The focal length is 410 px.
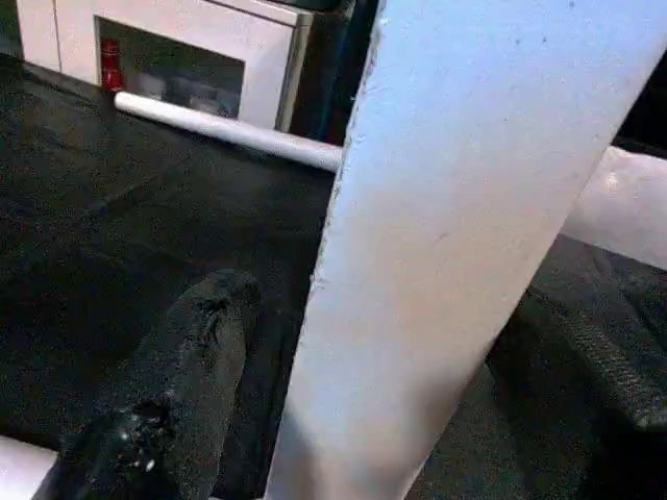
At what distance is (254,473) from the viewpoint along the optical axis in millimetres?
236

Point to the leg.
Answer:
[438,261]

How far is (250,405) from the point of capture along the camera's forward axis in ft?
0.88

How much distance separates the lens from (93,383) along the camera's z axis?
25.4 centimetres
